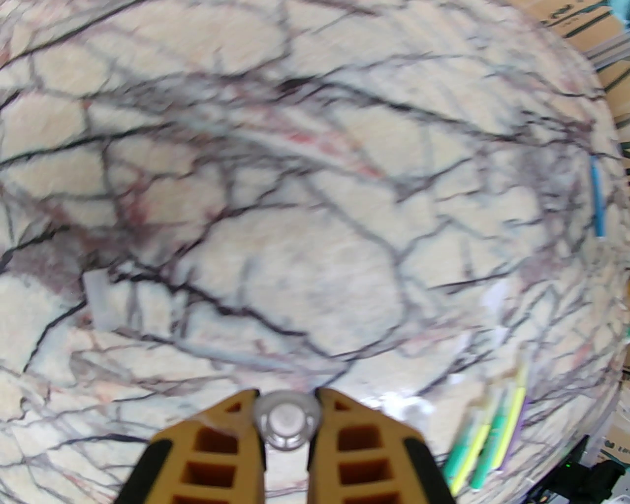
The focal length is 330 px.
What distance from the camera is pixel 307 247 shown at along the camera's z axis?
0.197 metres

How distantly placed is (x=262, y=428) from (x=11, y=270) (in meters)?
0.203

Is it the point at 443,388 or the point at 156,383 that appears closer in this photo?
the point at 156,383

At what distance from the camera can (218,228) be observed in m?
0.187

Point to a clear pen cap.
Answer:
[288,425]

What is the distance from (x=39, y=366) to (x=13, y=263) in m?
0.071

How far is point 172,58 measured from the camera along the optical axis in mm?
186

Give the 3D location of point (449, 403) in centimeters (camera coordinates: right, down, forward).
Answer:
(13.1, 13.0, 21.3)

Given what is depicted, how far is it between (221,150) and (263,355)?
12.5 centimetres

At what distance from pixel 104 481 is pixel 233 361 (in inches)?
5.99

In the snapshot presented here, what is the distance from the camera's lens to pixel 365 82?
0.691 feet

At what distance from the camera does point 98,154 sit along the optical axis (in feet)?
0.574

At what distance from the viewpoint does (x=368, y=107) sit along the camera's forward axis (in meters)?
0.210

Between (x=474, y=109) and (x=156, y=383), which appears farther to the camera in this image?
(x=474, y=109)

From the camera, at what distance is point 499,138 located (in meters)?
0.235

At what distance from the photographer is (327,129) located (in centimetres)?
20.3

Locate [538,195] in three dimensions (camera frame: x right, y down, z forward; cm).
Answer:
(24.7, -4.5, 24.3)
